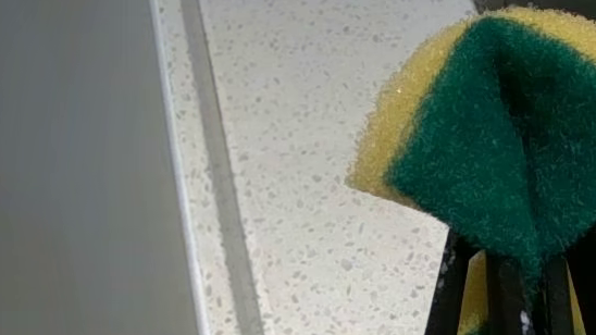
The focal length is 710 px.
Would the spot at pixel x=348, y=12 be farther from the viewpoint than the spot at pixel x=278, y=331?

yes

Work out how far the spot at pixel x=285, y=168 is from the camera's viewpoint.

The depth is 35.9 cm.

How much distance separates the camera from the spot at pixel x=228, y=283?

It's roughly 30.5 cm from the lens.

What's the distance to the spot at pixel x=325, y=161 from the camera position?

It's 35.7 cm away.

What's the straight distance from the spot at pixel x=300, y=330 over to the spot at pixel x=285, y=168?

~8.2 cm

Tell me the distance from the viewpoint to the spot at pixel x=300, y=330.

Looks like 32.0 cm.

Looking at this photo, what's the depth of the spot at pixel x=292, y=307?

The spot at pixel x=292, y=307 sits about 32.6 cm away.

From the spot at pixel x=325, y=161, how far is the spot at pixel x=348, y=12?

Looks like 9.4 cm.

